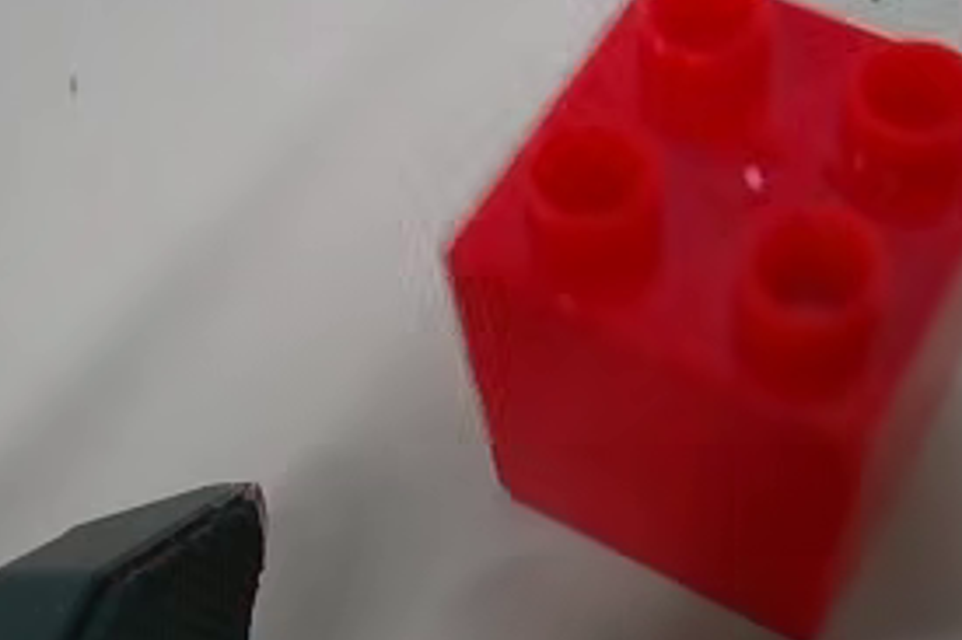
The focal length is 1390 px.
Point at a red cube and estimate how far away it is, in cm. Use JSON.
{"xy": [718, 274], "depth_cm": 8.9}
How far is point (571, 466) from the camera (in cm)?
10.3
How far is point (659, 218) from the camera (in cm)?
8.8
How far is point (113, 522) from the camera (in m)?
0.088
